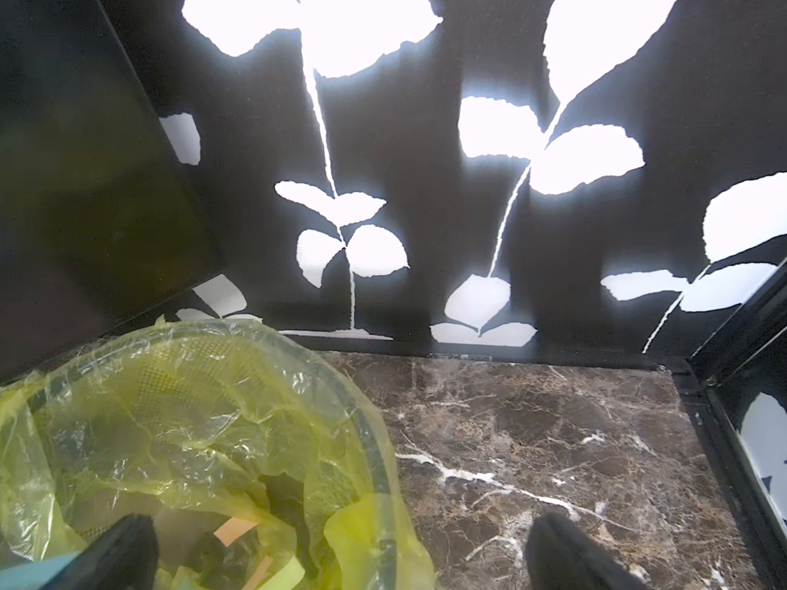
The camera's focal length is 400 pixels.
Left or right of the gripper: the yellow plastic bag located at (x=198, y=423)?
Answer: left
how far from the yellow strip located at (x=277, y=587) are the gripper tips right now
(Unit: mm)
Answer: 319 mm
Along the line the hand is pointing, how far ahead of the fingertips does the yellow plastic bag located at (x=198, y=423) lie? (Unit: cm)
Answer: 17.7 cm
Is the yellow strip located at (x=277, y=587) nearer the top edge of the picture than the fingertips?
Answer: no
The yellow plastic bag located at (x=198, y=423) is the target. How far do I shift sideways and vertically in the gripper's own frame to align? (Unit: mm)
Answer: 110 mm to the left, 127 mm down
